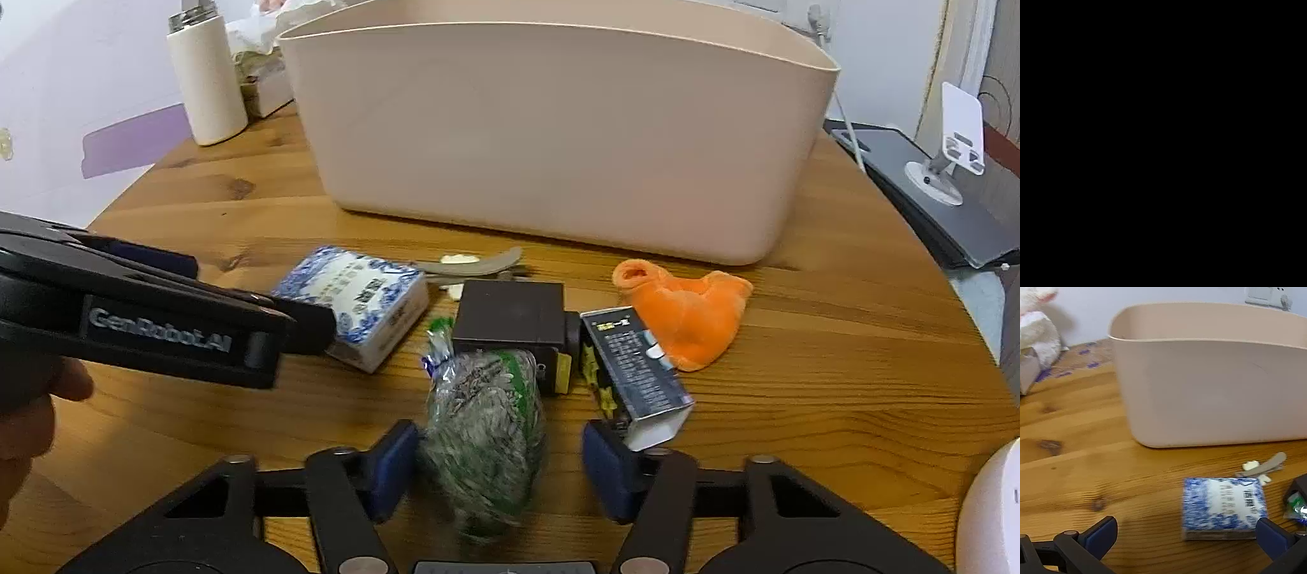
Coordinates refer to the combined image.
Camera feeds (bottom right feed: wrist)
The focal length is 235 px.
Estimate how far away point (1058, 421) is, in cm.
27.6
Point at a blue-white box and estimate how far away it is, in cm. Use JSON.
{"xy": [1223, 506], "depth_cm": 17.3}
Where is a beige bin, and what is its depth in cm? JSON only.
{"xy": [1234, 383], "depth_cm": 18.0}
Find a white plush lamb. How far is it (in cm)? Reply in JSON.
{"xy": [1025, 318], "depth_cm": 31.1}
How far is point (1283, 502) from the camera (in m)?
0.203
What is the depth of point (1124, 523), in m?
0.185
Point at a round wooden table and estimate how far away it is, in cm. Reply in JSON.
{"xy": [1045, 478], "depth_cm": 21.2}
